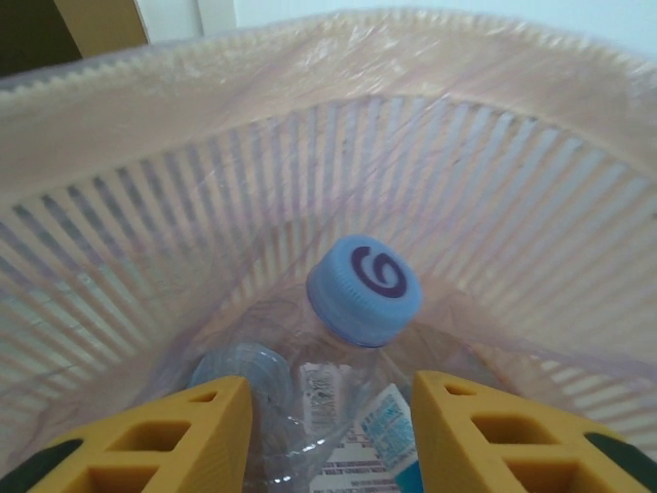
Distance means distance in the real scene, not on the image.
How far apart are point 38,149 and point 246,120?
0.043 metres

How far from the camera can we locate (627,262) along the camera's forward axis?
0.107 meters

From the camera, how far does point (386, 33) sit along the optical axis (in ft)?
0.295

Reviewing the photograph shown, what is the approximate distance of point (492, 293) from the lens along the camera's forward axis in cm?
15.0

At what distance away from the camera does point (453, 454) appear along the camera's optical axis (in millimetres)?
64

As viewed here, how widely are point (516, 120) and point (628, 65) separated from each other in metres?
0.024

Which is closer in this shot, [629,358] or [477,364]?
[629,358]

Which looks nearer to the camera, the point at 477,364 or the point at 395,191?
the point at 395,191

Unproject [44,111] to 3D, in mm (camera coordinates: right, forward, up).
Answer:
(-51, 73, 24)

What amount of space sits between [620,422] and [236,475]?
0.123 m

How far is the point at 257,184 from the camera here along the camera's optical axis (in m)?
0.111

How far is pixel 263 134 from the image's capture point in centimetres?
10.1

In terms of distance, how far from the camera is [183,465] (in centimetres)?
5.7

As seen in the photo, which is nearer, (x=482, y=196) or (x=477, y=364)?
(x=482, y=196)

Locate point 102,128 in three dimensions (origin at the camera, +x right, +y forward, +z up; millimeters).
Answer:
(-43, 77, 22)

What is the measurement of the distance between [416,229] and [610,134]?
2.53 inches

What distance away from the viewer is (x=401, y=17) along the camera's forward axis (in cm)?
9.1

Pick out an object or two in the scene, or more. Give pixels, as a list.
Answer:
- clear blue-capped bottle (364, 293)
